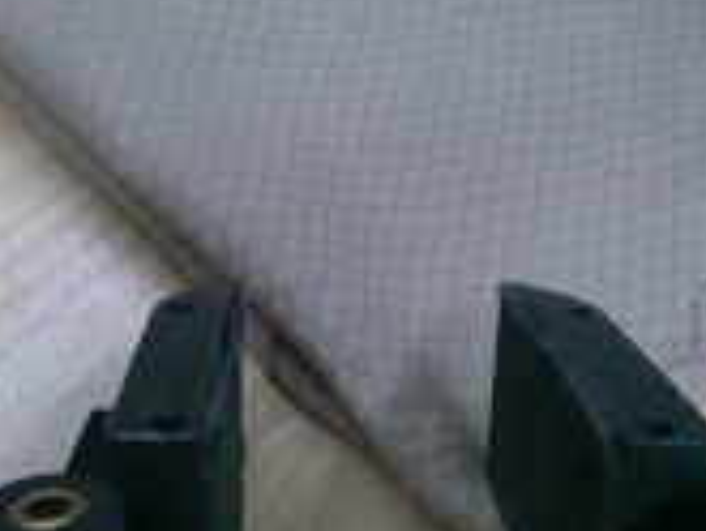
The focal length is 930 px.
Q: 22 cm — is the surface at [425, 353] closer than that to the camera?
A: yes
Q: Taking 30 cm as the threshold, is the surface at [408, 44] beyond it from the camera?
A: no
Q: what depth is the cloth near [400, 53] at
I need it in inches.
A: 5.5 in
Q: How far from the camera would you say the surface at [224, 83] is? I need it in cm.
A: 12.8 cm
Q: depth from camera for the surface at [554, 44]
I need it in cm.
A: 14.5 cm
